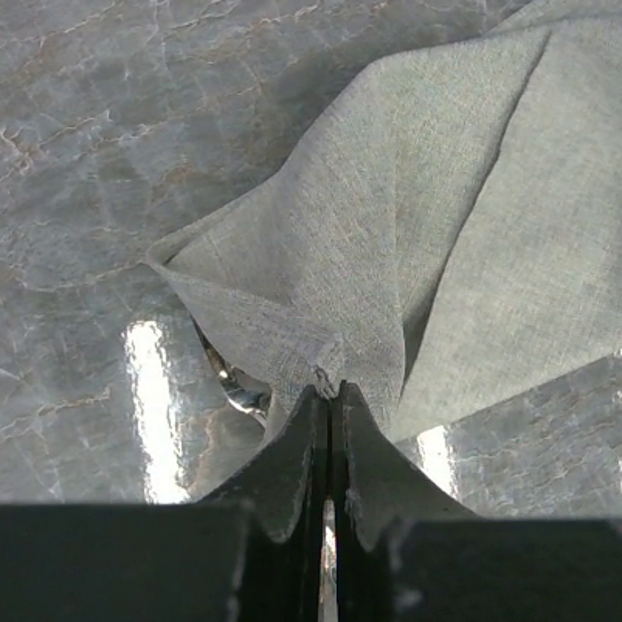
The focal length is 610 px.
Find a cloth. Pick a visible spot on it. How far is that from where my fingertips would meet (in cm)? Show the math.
Where the fingertips would meet: pixel (332, 396), depth ≈ 14.9 cm
Cloth: pixel (487, 217), depth ≈ 31.5 cm
Forward = object depth - fingertip depth = 31.5 - 14.9 = 16.6 cm
Right of the fingertips ≈ 7.9 cm
Down from the fingertips ≈ -7.2 cm
Straight-line distance = sqrt(forward^2 + right^2 + down^2) = sqrt(16.6^2 + 7.9^2 + (-7.2)^2) = 19.7 cm
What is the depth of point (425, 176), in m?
0.312
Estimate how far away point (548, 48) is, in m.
0.314
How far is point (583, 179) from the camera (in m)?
0.321
